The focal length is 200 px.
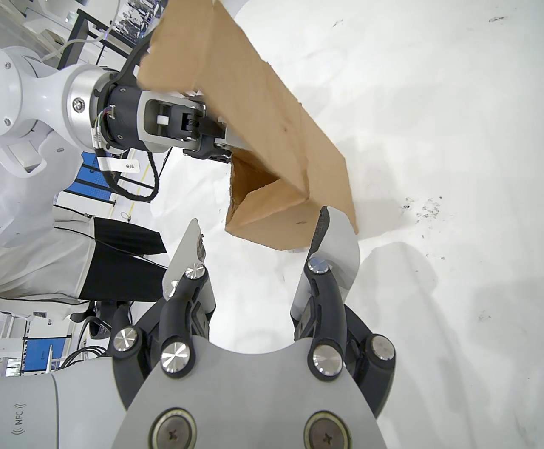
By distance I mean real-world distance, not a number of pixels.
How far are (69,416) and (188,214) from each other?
32.9 centimetres

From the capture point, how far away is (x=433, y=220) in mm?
135

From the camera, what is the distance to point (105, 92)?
164mm

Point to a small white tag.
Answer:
(129, 167)

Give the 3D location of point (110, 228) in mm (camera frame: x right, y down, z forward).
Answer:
(-598, 25, 839)

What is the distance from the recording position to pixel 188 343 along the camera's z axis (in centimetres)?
6.3

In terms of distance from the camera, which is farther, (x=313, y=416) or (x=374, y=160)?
(x=374, y=160)

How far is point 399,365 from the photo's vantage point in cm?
13.1

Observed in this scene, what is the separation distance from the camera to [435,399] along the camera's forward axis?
113mm

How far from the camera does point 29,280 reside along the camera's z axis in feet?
1.99

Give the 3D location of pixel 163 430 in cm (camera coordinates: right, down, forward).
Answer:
(-2.1, 4.8, 4.5)

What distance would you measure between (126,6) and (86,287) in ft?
18.64

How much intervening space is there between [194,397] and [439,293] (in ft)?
0.50

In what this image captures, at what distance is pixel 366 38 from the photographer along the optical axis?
8.06 inches

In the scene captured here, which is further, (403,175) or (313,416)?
(403,175)

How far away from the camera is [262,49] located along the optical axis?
1.164 feet

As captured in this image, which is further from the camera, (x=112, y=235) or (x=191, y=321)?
(x=112, y=235)

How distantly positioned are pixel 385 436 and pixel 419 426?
0.082 feet
